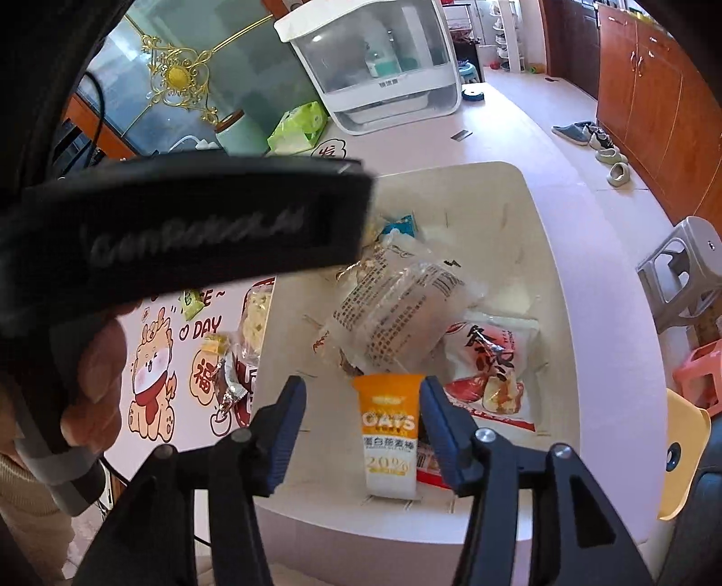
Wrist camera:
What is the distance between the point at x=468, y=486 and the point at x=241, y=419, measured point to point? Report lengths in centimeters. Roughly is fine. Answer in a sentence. As the crow flies, the point at x=468, y=486 to the point at x=241, y=419 is 30 cm.
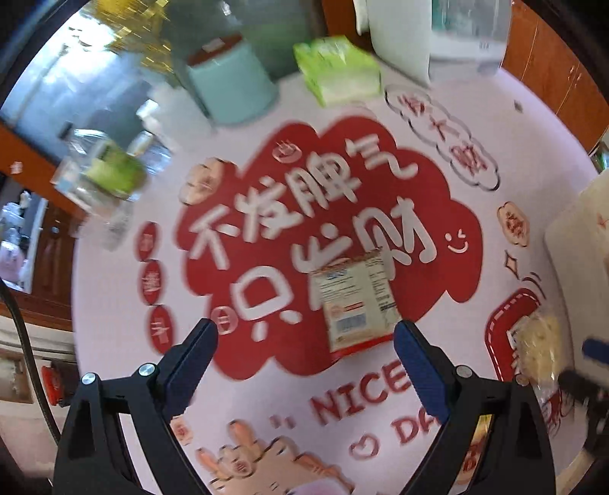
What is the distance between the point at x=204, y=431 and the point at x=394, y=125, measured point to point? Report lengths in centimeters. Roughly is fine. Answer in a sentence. As the crow flies, the point at x=204, y=431 to the point at x=394, y=125 is 43 cm.
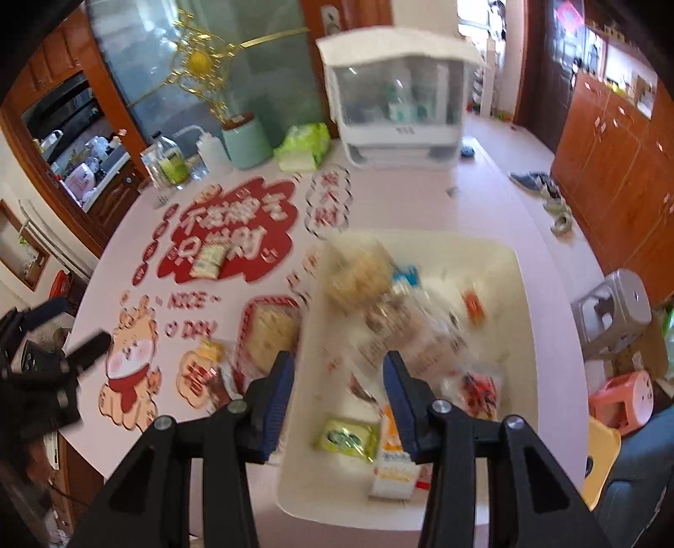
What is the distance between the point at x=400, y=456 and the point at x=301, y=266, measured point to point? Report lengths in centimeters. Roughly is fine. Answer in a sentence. As the crow flies, the point at x=400, y=456 to the point at x=301, y=266 is 29 cm.
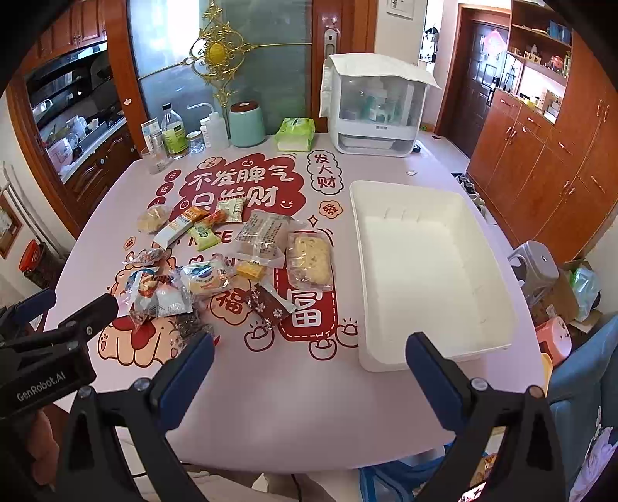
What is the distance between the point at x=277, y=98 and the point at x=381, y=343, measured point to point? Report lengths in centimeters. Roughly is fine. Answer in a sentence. As the crow flies, the point at x=277, y=98 to the point at x=381, y=343 is 75 cm.
